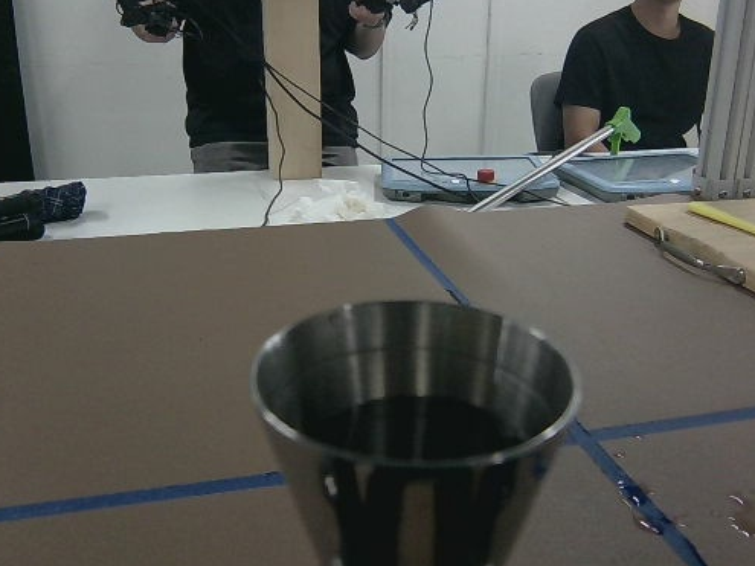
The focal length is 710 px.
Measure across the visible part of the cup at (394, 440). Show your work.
True size ≈ 4.0 cm
Edges: (270, 440), (559, 440)
Size in the image = 559 - 270 = 289 px
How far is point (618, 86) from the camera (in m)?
1.885
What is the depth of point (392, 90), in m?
2.676
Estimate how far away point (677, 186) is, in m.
1.160
